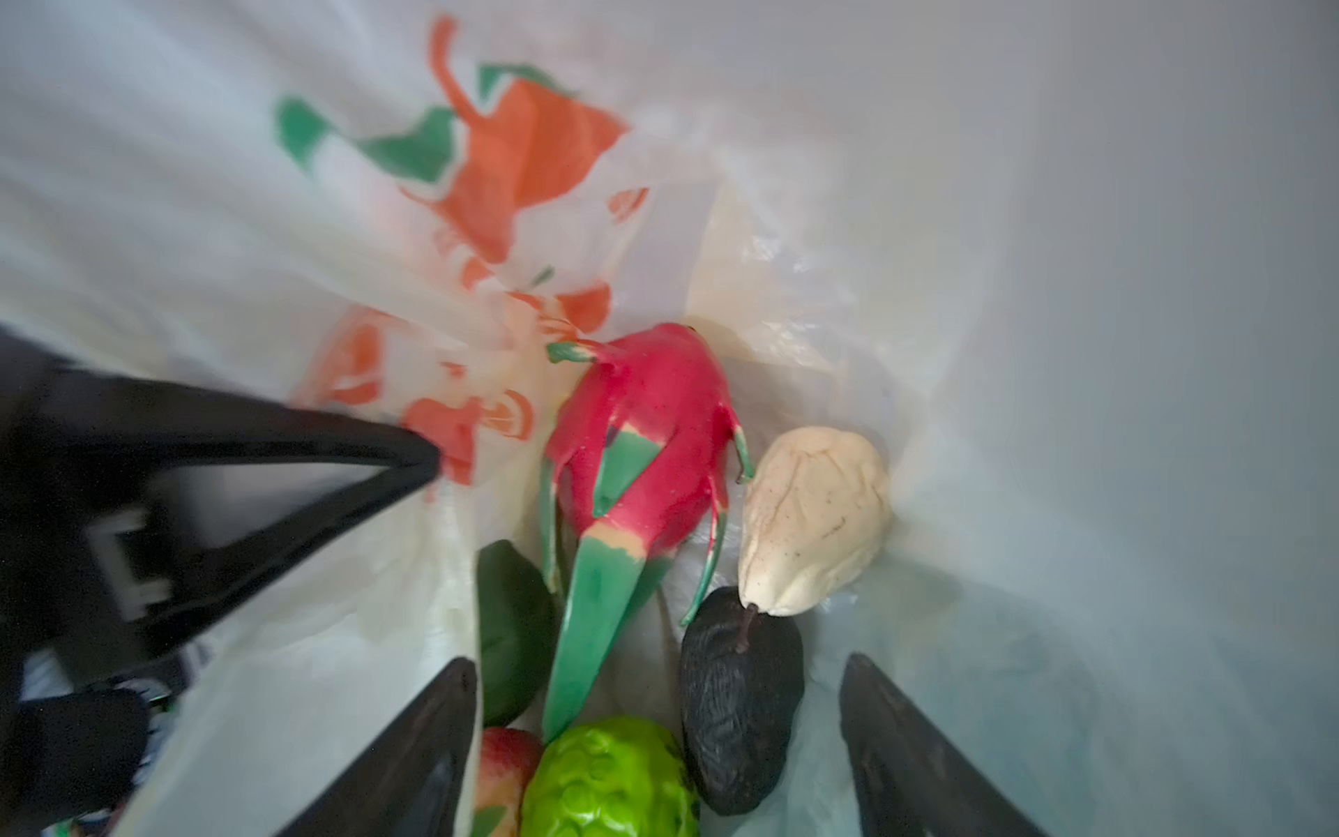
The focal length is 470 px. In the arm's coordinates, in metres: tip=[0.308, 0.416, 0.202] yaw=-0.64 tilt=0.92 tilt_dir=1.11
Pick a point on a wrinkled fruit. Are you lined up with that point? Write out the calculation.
Wrinkled fruit: at (740, 710)
Where the gripper would land if it went straight down: (723, 658)
Error right in the picture ≈ 0.007 m
Error up in the picture ≈ -0.019 m
Picture right, in the arm's axes = (cos(yaw), sin(yaw)) = (cos(-0.64), sin(-0.64)) = (0.802, -0.597)
Picture up, in the arm's axes = (-sin(yaw), cos(yaw)) = (0.597, 0.802)
Move = error right * picture right + error up * picture up = 0.007 * (0.802, -0.597) + (-0.019) * (0.597, 0.802) = (-0.006, -0.019) m
Goal = tip + move = (0.308, 0.416) + (-0.006, -0.019) = (0.302, 0.397) m
Length of the move = sqrt((-0.006)^2 + (-0.019)^2) = 0.01992 m
Lined up (within 0.02 m)? 0.01992 < 0.02, so yes
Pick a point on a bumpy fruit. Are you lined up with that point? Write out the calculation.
Bumpy fruit: at (609, 783)
Where the gripper would land if it went straight down: (723, 658)
Error right in the picture ≈ -0.046 m
Error up in the picture ≈ -0.042 m
Picture right, in the arm's axes = (cos(yaw), sin(yaw)) = (cos(-0.64), sin(-0.64)) = (0.802, -0.597)
Picture up, in the arm's axes = (-sin(yaw), cos(yaw)) = (0.597, 0.802)
Move = error right * picture right + error up * picture up = -0.046 * (0.802, -0.597) + (-0.042) * (0.597, 0.802) = (-0.062, -0.006) m
Goal = tip + move = (0.308, 0.416) + (-0.062, -0.006) = (0.246, 0.410) m
Length of the move = sqrt((-0.062)^2 + (-0.006)^2) = 0.062 m
Lined up (within 0.02 m)? 0.062 >= 0.02, so no
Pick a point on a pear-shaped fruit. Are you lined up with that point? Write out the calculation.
Pear-shaped fruit: at (814, 515)
Where the gripper would land if it went straight down: (723, 658)
Error right in the picture ≈ 0.046 m
Error up in the picture ≈ 0.053 m
Picture right, in the arm's axes = (cos(yaw), sin(yaw)) = (cos(-0.64), sin(-0.64)) = (0.802, -0.597)
Picture up, in the arm's axes = (-sin(yaw), cos(yaw)) = (0.597, 0.802)
Move = error right * picture right + error up * picture up = 0.046 * (0.802, -0.597) + 0.053 * (0.597, 0.802) = (0.069, 0.015) m
Goal = tip + move = (0.308, 0.416) + (0.069, 0.015) = (0.377, 0.431) m
Length of the move = sqrt(0.069^2 + 0.015^2) = 0.071 m
Lined up (within 0.02 m)? 0.071 >= 0.02, so no
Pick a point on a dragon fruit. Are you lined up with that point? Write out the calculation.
Dragon fruit: at (637, 441)
Where the gripper would land if it went straight down: (723, 658)
Error right in the picture ≈ -0.026 m
Error up in the picture ≈ 0.079 m
Picture right, in the arm's axes = (cos(yaw), sin(yaw)) = (cos(-0.64), sin(-0.64)) = (0.802, -0.597)
Picture up, in the arm's axes = (-sin(yaw), cos(yaw)) = (0.597, 0.802)
Move = error right * picture right + error up * picture up = -0.026 * (0.802, -0.597) + 0.079 * (0.597, 0.802) = (0.026, 0.079) m
Goal = tip + move = (0.308, 0.416) + (0.026, 0.079) = (0.334, 0.495) m
Length of the move = sqrt(0.026^2 + 0.079^2) = 0.083 m
Lined up (within 0.02 m)? 0.083 >= 0.02, so no
